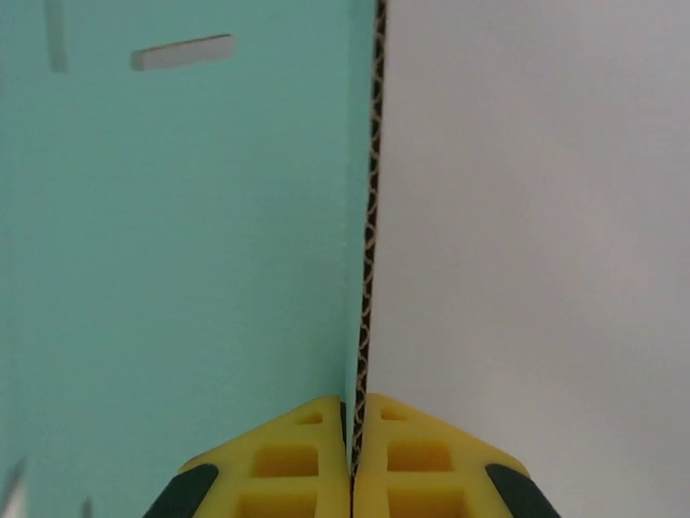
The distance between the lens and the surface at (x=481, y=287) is 7.6 in.
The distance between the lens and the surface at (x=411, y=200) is 7.5 in.
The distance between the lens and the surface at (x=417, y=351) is 7.4 in.
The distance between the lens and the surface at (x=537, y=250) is 7.7 in.
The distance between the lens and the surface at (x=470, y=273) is 7.6 in.
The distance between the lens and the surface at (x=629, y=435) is 7.8 in.
